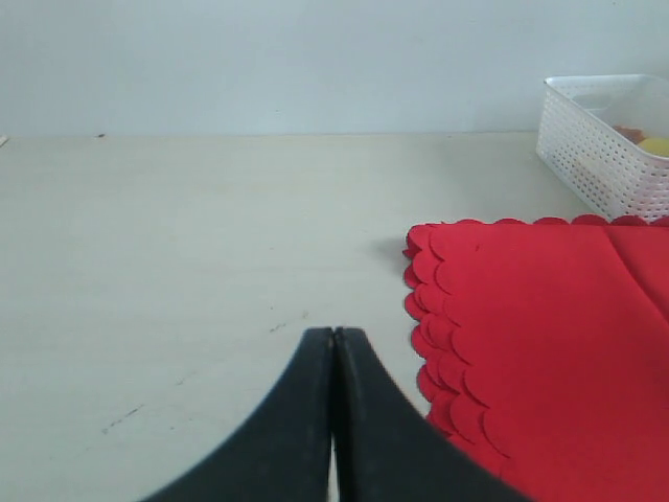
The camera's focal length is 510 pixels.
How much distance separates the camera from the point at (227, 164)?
Roughly 24.1 inches.
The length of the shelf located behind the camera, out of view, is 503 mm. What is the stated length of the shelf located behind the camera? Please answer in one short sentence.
The stated length of the shelf is 503 mm.
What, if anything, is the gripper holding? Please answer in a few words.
Nothing.
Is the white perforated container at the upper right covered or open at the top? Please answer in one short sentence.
The container is open at the top.
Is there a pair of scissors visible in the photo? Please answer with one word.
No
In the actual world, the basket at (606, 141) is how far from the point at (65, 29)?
Around 23.3 inches.
